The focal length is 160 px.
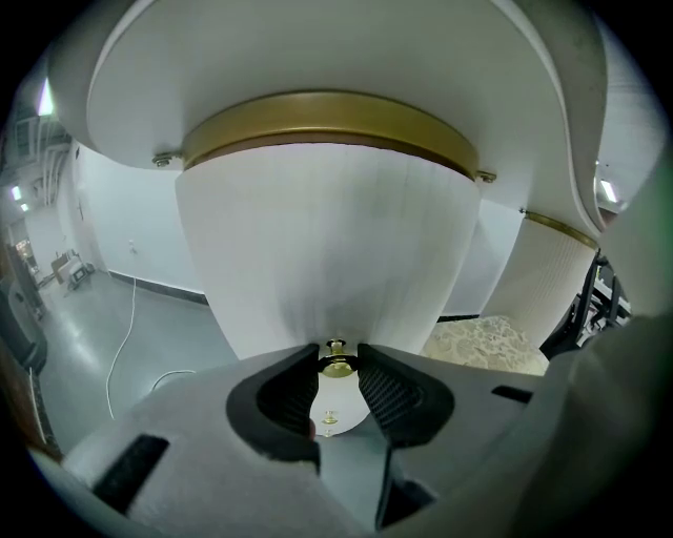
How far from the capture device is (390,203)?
0.210 ft

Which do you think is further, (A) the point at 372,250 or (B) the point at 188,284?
(B) the point at 188,284

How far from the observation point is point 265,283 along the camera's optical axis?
78 mm

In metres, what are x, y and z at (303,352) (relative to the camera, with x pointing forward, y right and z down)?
(0.086, -0.019, 0.050)

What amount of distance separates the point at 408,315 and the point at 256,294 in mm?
95

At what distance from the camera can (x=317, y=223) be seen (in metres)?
0.065

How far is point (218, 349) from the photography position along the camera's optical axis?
2.040ft

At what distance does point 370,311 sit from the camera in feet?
0.300

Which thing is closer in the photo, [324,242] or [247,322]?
[324,242]

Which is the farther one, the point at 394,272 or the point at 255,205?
the point at 394,272

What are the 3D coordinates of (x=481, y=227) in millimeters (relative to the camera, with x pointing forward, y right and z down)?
(559, 658, -183)

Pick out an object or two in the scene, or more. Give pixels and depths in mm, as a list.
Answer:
- small brass knob (334, 364): 87 mm

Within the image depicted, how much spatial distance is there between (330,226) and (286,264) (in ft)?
0.090

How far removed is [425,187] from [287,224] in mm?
64

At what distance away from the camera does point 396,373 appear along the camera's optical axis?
64 millimetres

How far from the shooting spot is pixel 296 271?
75 millimetres

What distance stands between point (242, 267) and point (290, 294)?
0.095ft

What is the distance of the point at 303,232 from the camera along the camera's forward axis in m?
0.066
